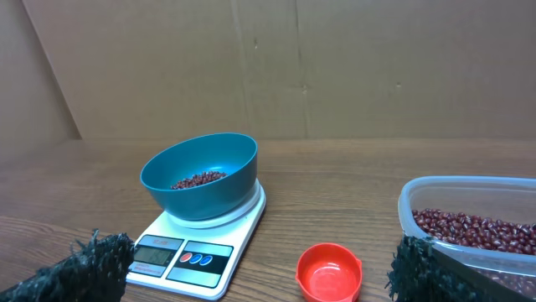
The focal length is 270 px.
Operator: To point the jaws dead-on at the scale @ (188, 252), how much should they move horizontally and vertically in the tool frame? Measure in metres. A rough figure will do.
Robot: 0.10 metres left, then 0.19 metres down
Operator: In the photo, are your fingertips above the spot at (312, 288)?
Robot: yes
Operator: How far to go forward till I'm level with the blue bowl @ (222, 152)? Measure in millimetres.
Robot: 350 millimetres
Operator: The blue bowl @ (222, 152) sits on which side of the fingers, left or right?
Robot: left
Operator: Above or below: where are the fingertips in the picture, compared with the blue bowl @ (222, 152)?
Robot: below
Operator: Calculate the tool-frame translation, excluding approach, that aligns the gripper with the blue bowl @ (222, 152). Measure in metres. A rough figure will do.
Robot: 0.08 metres left, then 0.13 metres down
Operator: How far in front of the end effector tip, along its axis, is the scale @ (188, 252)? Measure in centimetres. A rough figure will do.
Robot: 18 centimetres
